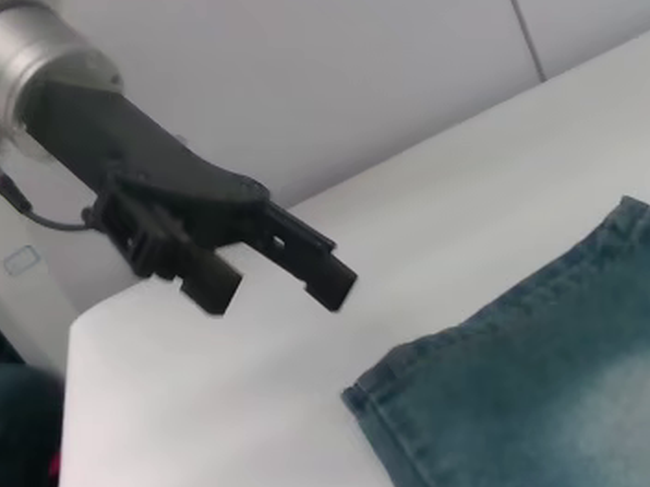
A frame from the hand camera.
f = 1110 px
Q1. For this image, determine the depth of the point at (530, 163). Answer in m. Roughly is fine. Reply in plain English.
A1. Along the camera's viewing axis, the point at (530, 163) is 0.71 m out.

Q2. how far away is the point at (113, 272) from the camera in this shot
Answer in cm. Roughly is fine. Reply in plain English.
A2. From the viewpoint of this photo, the point at (113, 272) is 87 cm away.

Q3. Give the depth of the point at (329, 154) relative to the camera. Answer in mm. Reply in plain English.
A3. The range from the camera to the point at (329, 154) is 855 mm.

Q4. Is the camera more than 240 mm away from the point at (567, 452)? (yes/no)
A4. yes

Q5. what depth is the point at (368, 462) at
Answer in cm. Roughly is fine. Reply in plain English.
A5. The point at (368, 462) sits 47 cm from the camera.

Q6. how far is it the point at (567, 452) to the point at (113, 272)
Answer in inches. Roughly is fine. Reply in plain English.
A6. The 3D distance between the point at (567, 452) and the point at (113, 272) comes to 20 in.

